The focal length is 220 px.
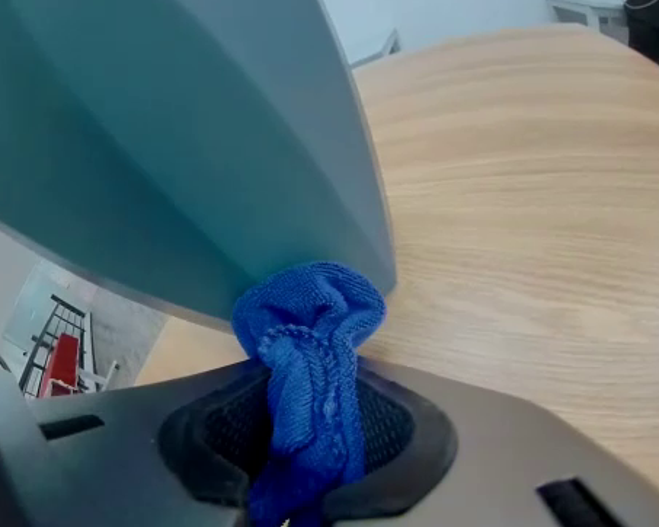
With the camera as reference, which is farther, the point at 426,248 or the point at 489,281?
the point at 426,248

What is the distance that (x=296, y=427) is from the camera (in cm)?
7.1

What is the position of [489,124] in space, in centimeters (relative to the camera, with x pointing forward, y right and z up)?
(18.7, 17.7, 14.6)

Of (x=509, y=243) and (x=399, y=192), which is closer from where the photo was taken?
(x=509, y=243)

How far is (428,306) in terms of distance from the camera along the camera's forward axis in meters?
0.135

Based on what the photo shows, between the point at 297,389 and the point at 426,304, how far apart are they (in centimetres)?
9.6

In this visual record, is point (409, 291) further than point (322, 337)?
Yes

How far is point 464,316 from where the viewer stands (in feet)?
0.400

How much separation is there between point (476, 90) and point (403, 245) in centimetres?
28.1

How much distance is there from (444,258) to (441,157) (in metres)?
0.117

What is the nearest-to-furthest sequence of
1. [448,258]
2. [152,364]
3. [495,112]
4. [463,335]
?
[463,335]
[448,258]
[495,112]
[152,364]

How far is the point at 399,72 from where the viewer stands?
408 mm

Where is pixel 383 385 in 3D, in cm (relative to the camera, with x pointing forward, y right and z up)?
(8.1, 2.1, -4.7)

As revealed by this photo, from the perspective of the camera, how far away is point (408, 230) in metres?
0.169

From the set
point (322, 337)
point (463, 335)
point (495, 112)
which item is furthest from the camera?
point (495, 112)

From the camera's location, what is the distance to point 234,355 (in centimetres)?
22.2

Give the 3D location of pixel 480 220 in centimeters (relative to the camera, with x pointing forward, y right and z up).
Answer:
(14.4, 11.0, 2.9)

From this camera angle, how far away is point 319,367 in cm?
8.4

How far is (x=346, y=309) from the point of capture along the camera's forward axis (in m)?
0.100

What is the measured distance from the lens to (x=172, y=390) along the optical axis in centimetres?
6.0

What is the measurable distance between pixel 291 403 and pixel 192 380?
0.126ft

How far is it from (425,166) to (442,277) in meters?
0.121

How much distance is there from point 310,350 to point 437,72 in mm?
514
